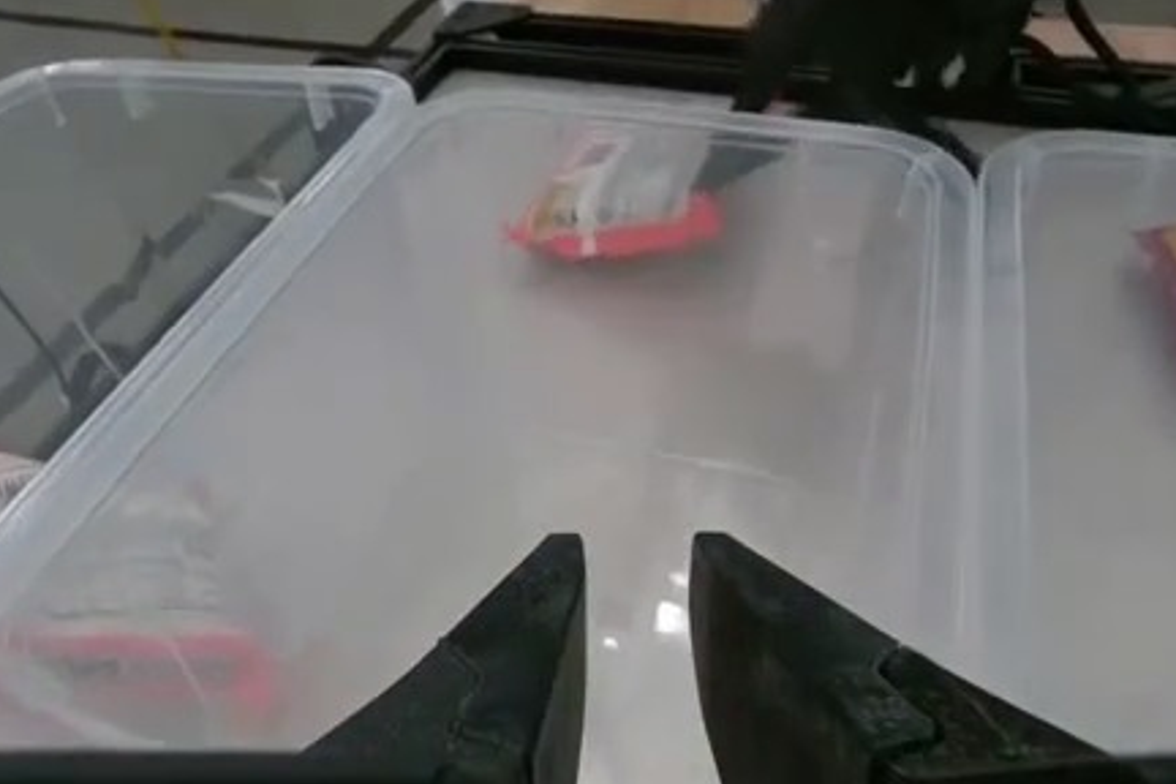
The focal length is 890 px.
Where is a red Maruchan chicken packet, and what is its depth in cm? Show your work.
Position in the image: (622, 208)
Endpoints: (540, 196), (711, 196)
Apparent span = 711 − 540 = 171 px
Physical span ≈ 6.3 cm
Distance = focal length × physical span ÷ apparent span = 890 × 6.3 ÷ 171 = 32.8 cm
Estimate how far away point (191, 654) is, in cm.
27.5
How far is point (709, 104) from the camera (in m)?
0.607
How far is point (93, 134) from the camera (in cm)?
35.8
